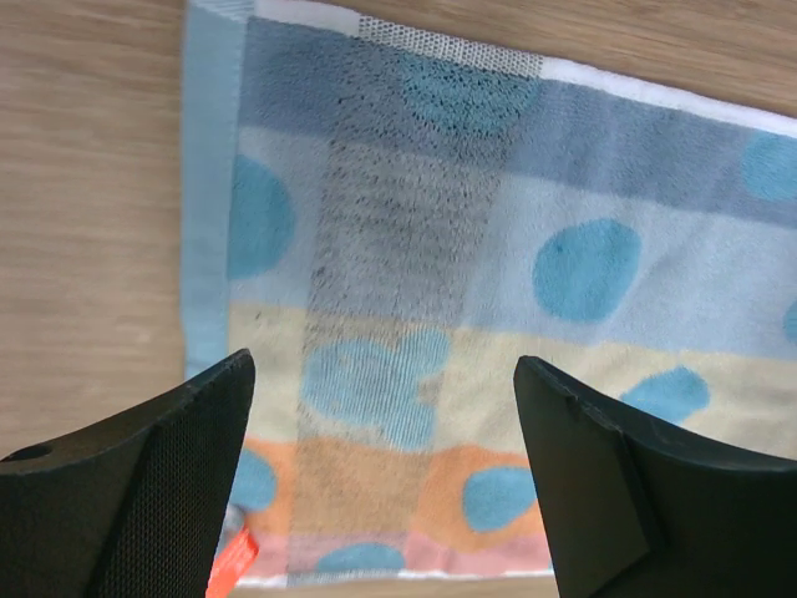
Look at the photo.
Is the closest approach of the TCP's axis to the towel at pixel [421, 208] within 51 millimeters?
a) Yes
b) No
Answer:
a)
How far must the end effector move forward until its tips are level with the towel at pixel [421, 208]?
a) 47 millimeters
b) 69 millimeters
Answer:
a)
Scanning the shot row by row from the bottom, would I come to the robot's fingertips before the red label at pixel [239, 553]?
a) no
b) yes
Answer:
a)
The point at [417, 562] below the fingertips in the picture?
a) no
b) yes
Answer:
b)
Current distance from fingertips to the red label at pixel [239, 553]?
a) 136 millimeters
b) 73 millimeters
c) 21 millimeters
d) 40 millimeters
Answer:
a)
